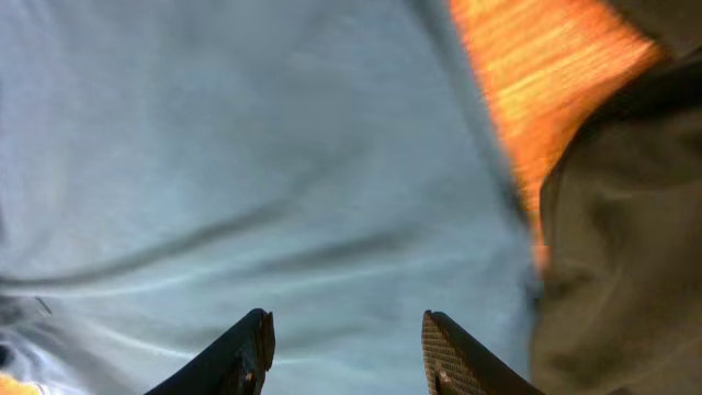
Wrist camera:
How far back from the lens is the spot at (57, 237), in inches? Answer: 13.3
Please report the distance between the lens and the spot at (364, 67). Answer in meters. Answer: 0.168
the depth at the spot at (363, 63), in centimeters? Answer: 16.8
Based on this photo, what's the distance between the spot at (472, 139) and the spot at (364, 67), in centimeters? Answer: 6.0
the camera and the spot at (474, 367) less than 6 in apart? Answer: yes
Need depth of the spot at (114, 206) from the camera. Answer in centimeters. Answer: 28.4
